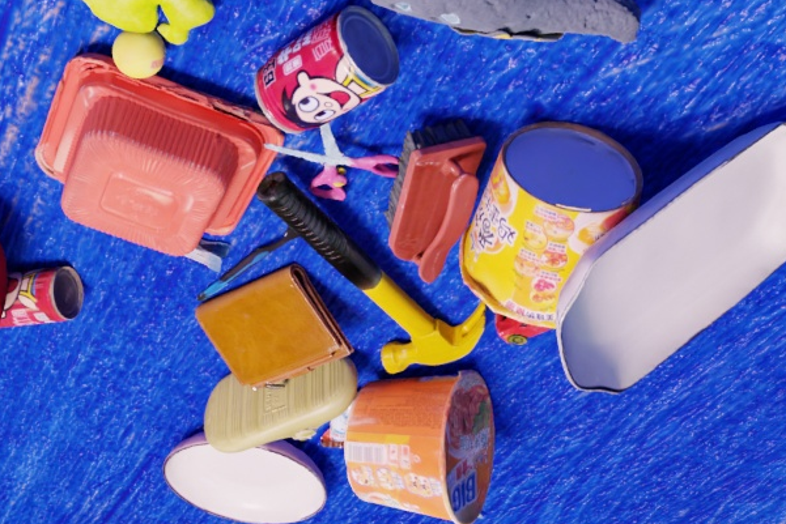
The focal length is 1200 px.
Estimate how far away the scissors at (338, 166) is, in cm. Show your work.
Edges: (266, 145), (397, 171)
True size across the view ≈ 10.9 cm
Size in pixels = √((397 − 266)² + (171 − 145)²) = 134 px
Distance = focal length × true size ÷ size in pixels = 1200 × 10.9 ÷ 134 = 97.6 cm
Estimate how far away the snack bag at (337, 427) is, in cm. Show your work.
Edges: (345, 410), (338, 448)
True size across the view ≈ 4.2 cm
Size in pixels = √((345 − 338)² + (448 − 410)²) = 39 px
Distance = focal length × true size ÷ size in pixels = 1200 × 4.2 ÷ 39 = 129.2 cm
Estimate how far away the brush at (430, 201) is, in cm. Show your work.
Edges: (464, 121), (424, 282)
True size across the view ≈ 13.4 cm
Size in pixels = √((464 − 424)² + (282 − 121)²) = 166 px
Distance = focal length × true size ÷ size in pixels = 1200 × 13.4 ÷ 166 = 96.9 cm
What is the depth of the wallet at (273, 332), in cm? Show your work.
Edges: (219, 354), (326, 307)
True size across the view ≈ 11.2 cm
Size in pixels = √((326 − 219)² + (354 − 307)²) = 117 px
Distance = focal length × true size ÷ size in pixels = 1200 × 11.2 ÷ 117 = 114.9 cm
